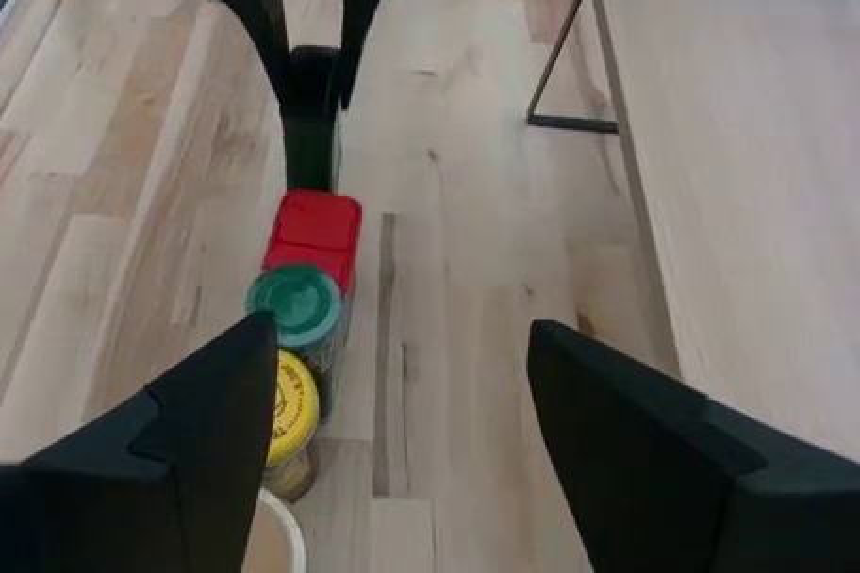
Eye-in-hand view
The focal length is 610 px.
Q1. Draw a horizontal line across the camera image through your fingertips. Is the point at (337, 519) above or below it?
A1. below

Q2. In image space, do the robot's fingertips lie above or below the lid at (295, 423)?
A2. above

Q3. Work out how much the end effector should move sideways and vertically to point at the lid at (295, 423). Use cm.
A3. 3.3 cm left / 10.4 cm down

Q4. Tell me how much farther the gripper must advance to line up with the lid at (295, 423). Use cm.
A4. 11.3 cm

